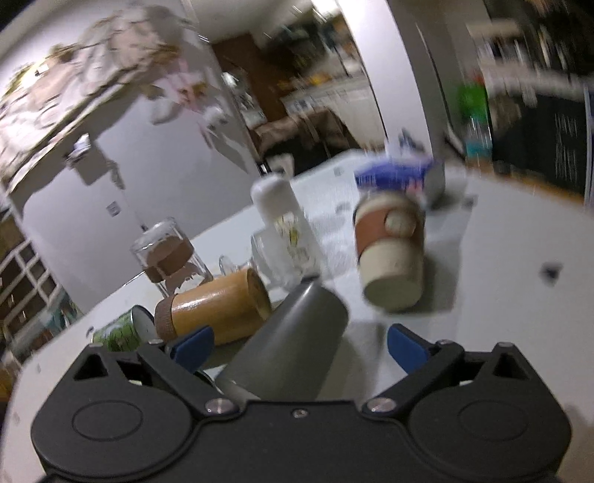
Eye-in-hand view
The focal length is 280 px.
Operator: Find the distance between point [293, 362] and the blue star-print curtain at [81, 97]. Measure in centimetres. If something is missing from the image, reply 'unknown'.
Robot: unknown
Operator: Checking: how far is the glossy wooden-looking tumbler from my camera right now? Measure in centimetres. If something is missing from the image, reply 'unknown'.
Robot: Looks like 25.9 centimetres.
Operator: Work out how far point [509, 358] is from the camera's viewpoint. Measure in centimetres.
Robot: 6.8 centimetres or so.
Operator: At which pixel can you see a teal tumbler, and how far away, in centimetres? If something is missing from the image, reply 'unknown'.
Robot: unknown
